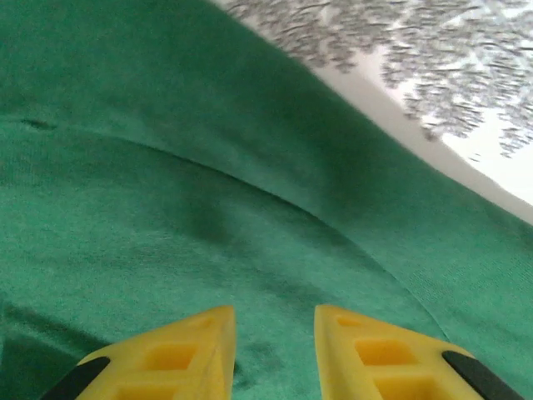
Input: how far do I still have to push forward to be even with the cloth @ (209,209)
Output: 0.02 metres
